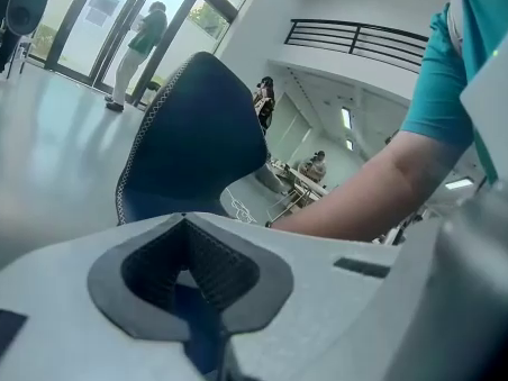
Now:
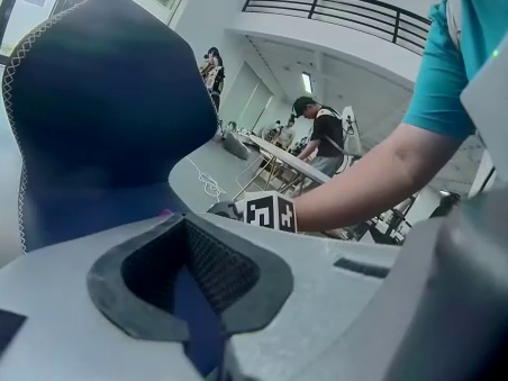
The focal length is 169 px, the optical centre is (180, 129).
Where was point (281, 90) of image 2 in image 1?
[320, 124]
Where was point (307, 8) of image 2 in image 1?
[348, 42]
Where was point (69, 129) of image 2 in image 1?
[172, 151]
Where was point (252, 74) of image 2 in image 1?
[291, 106]
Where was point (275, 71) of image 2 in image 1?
[315, 105]
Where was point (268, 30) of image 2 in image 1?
[309, 64]
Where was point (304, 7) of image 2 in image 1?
[344, 41]
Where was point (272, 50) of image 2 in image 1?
[313, 82]
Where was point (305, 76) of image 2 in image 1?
[344, 112]
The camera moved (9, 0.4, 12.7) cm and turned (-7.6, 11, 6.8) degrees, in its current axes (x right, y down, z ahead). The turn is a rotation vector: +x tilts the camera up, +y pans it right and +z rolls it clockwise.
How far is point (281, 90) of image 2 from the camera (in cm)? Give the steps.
In image 1: (320, 124)
Lens distortion: too large to triangulate
Depth by eye ≈ 617.7 cm
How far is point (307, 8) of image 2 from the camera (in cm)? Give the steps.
In image 1: (348, 42)
Lens distortion: too large to triangulate
Depth by eye ≈ 239.1 cm
